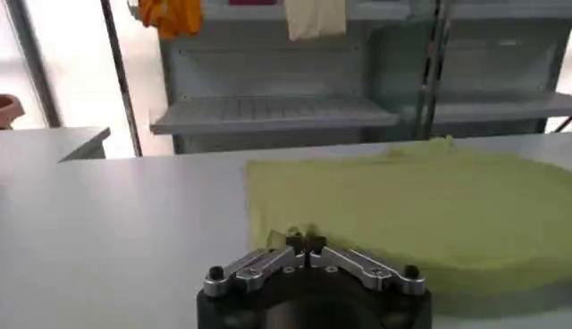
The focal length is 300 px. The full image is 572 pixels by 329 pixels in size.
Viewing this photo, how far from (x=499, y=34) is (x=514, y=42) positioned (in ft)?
0.32

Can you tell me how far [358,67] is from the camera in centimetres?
138.9

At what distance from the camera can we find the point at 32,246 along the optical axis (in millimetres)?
332

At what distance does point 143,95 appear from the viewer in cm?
145.9

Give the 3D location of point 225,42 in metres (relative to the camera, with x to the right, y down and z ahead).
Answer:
(-0.265, -0.543, 1.271)

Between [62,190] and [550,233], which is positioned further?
[62,190]

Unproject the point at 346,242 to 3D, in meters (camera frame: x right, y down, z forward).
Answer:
(0.067, 0.084, 0.331)

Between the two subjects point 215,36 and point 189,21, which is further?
point 215,36

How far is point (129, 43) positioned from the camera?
138.2cm

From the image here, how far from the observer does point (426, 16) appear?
919 mm

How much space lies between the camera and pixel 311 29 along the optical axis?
947 mm

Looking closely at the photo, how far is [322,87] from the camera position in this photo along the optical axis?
1407 millimetres

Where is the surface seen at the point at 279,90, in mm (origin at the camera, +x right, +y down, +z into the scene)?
(-36, -363, 1387)

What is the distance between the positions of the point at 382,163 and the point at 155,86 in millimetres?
1243

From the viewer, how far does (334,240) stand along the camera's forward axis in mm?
337

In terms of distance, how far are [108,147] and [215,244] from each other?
1608 millimetres

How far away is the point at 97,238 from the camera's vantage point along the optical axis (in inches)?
13.55

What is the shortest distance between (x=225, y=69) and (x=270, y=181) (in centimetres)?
99.1

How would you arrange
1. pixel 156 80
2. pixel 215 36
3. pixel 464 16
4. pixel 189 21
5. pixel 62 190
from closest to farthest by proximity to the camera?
pixel 62 190, pixel 189 21, pixel 464 16, pixel 215 36, pixel 156 80

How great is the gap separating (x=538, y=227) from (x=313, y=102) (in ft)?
3.39

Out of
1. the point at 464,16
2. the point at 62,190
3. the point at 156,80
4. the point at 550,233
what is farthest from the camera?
the point at 156,80

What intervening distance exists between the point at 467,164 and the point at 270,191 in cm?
36.4

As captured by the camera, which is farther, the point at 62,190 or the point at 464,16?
the point at 464,16
